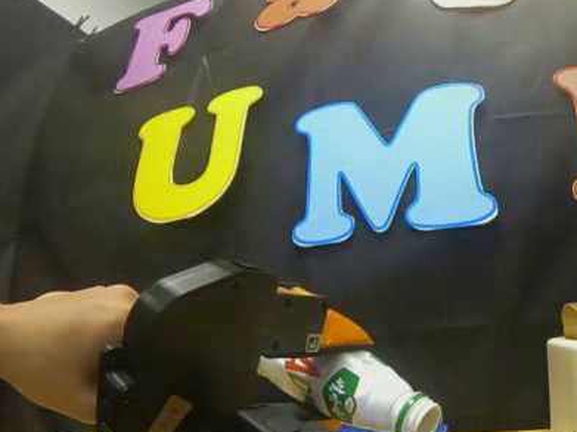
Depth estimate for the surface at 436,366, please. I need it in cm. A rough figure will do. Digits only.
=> 67
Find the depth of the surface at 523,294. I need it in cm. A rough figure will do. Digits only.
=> 64
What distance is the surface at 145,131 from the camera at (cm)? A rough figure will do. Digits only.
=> 106
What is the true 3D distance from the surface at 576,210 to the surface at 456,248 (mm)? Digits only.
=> 206
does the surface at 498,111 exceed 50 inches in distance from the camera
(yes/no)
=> No.
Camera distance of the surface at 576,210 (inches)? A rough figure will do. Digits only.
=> 25
